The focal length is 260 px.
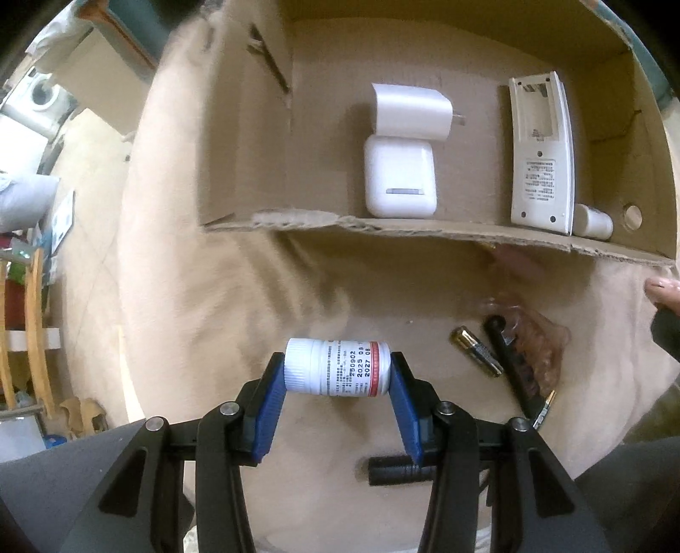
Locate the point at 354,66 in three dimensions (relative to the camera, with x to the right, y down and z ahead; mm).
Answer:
(12, -160, 137)

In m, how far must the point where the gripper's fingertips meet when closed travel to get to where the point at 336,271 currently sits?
0.051

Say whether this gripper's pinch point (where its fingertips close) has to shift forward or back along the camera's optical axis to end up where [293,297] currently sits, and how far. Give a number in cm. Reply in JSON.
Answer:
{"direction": "forward", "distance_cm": 2.3}

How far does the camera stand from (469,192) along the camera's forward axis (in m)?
0.152

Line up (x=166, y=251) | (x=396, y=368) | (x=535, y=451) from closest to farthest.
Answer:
1. (x=535, y=451)
2. (x=396, y=368)
3. (x=166, y=251)

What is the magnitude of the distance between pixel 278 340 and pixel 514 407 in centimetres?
16.9

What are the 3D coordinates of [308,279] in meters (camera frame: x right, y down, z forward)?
(-0.017, -0.006, 0.154)

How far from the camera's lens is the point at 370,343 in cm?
11.3

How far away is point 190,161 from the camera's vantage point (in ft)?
0.551

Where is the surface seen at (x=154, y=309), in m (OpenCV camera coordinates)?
(-0.135, 0.014, 0.159)

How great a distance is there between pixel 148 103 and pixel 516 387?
45.5 centimetres

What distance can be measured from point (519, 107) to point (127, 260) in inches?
13.45

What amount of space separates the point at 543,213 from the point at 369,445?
19.0 cm

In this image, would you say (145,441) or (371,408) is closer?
(145,441)

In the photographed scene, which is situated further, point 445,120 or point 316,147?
point 316,147

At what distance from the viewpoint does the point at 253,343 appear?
15.2 cm

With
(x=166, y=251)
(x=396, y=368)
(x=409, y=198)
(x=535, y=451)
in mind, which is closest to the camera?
(x=535, y=451)

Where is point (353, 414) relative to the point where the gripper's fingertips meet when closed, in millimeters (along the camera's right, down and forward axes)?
(10, 41, 15)

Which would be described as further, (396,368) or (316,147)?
(316,147)

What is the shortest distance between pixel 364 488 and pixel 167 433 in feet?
0.457

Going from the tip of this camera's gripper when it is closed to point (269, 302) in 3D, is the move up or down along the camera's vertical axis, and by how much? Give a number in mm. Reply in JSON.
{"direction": "up", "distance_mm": 27}

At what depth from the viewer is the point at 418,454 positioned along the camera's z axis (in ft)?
0.211

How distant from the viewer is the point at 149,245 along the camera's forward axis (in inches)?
6.54

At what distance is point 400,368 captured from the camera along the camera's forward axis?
0.103 meters

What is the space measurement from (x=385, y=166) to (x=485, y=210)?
7.8 centimetres

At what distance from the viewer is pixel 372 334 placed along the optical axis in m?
0.150

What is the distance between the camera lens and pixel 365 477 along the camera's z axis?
0.463ft
